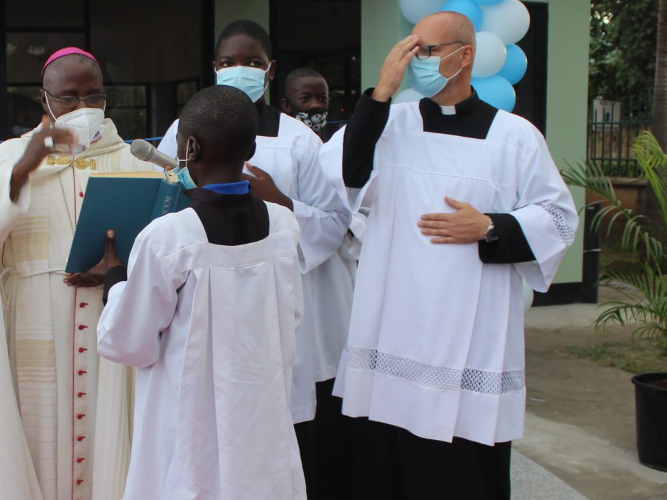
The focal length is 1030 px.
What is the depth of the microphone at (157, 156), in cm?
296.3
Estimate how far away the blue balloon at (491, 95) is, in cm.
592.6
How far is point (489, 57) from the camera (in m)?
5.824
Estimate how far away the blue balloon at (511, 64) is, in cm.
608.2
